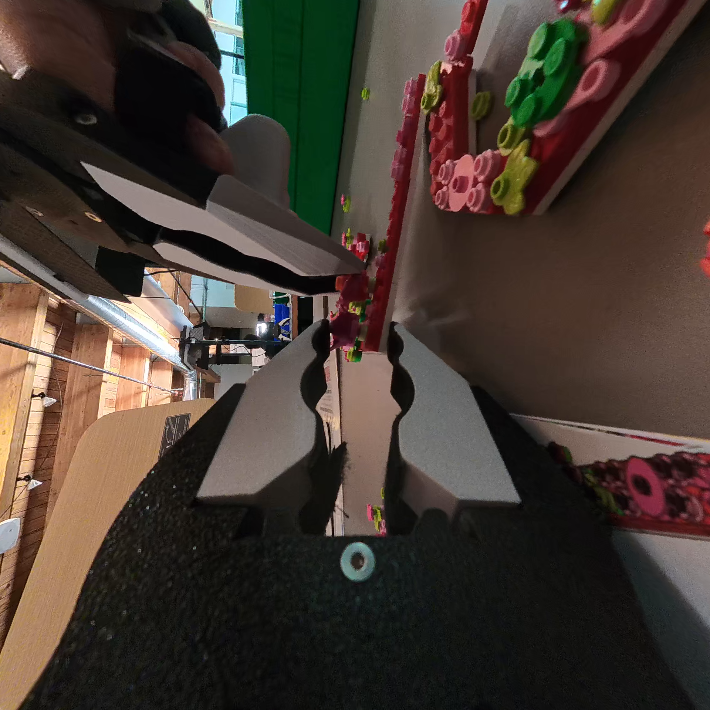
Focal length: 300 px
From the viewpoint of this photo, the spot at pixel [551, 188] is 0.072 metres away.
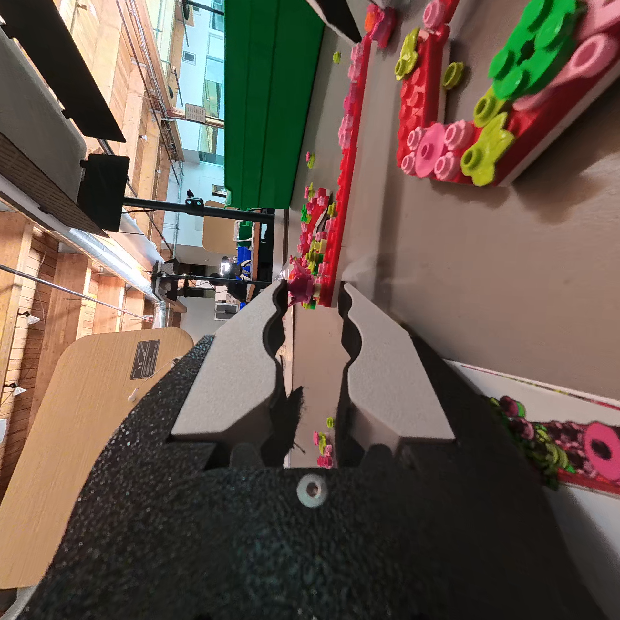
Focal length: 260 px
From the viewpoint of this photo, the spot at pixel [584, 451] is 0.055 metres away.
